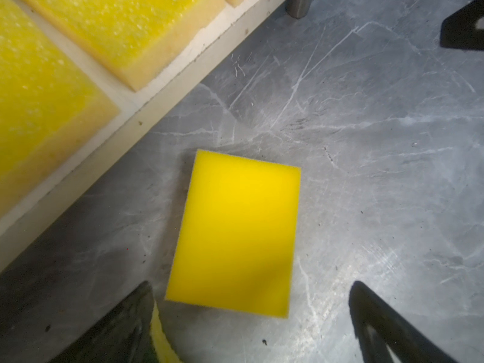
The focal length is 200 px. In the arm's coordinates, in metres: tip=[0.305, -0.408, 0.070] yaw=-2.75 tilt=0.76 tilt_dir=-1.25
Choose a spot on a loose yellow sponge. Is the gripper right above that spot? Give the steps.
Loose yellow sponge: at (236, 232)
Going straight down, the gripper lands at: (248, 285)
Error right in the picture ≈ -0.007 m
Error up in the picture ≈ 0.028 m
Picture right, in the arm's axes = (cos(yaw), sin(yaw)) = (cos(-2.75), sin(-2.75)) = (-0.924, -0.382)
Picture up, in the arm's axes = (-sin(yaw), cos(yaw)) = (0.382, -0.924)
Move = error right · picture right + error up · picture up = -0.007 · (-0.924, -0.382) + 0.028 · (0.382, -0.924) = (0.017, -0.023) m
New position = tip + move = (0.305, -0.408) + (0.017, -0.023) = (0.322, -0.431) m
Distance to move = √(0.017² + (-0.023)²) = 0.029 m
Lined up (within 0.02 m)? 0.029 ≥ 0.02, so no
